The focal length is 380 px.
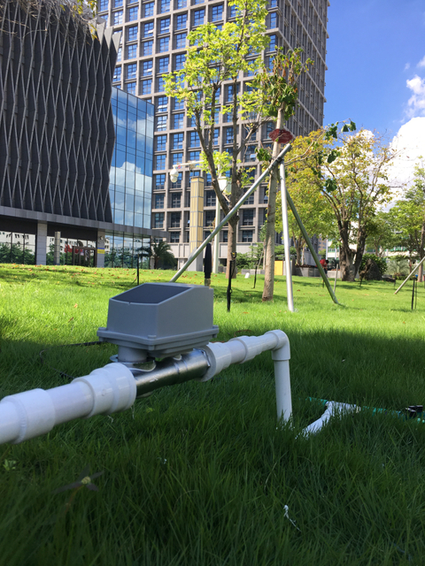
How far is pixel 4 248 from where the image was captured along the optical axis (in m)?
38.8

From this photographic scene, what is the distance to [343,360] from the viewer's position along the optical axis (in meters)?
3.36

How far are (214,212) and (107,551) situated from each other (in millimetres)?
67132

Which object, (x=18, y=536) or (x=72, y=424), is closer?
(x=18, y=536)

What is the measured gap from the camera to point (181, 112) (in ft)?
219

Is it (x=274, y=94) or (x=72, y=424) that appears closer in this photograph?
(x=72, y=424)

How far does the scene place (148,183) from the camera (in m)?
50.5

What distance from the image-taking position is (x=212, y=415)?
1802 mm

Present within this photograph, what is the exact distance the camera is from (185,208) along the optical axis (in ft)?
223

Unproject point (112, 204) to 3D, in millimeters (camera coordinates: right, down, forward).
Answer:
(-12429, -9691, 46844)

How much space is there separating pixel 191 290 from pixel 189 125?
2794 inches

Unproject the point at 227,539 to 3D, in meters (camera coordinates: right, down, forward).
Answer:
(0.04, 0.69, 1.01)

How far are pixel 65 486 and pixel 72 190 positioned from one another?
4566 centimetres

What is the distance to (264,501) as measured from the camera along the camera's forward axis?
3.99 ft

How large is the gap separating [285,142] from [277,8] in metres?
65.5

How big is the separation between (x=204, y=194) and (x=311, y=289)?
5593cm

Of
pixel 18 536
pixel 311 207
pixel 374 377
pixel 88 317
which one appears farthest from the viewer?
pixel 311 207

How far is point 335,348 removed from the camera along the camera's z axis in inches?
148

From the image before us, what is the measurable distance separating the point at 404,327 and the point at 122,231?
4446 cm

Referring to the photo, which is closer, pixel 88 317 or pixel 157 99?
pixel 88 317

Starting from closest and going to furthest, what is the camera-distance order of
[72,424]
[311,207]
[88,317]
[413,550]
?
[413,550]
[72,424]
[88,317]
[311,207]

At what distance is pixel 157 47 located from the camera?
67.3 m

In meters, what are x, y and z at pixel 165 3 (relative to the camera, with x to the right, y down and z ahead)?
(-8.41, -49.76, 67.25)
